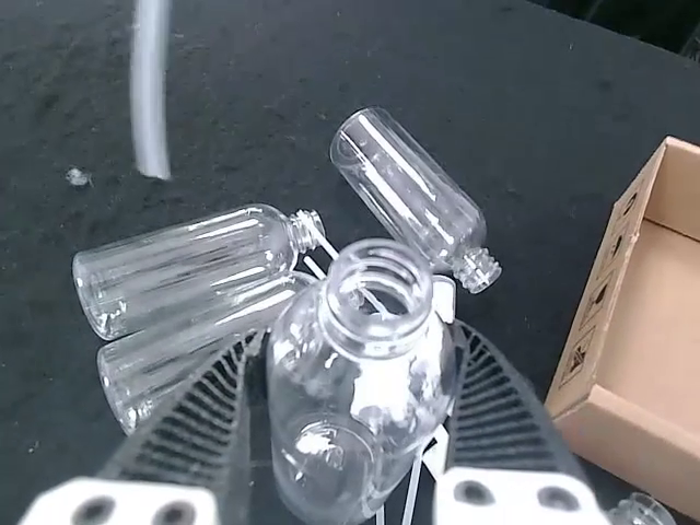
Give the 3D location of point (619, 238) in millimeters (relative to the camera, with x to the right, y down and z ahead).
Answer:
(122, -8, 222)

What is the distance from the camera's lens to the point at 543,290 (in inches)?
9.61

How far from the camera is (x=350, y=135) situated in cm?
26.9

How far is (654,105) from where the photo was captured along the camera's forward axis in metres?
0.303

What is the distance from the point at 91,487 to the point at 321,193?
8.12 inches

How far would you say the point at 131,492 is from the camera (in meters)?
0.076

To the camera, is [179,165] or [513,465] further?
[179,165]

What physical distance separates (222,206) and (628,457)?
0.213m

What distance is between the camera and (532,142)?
289 mm

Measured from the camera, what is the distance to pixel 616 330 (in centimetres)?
23.5

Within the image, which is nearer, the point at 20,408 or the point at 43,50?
the point at 20,408

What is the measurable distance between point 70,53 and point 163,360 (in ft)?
0.771

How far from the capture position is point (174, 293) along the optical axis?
0.216 m

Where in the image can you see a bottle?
(362,372)

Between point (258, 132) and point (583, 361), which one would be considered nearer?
point (583, 361)

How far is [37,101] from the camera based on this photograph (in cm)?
30.1

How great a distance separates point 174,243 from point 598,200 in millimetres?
221

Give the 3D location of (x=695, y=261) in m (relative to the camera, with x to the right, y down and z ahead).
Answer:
(0.179, 0.003, 0.253)
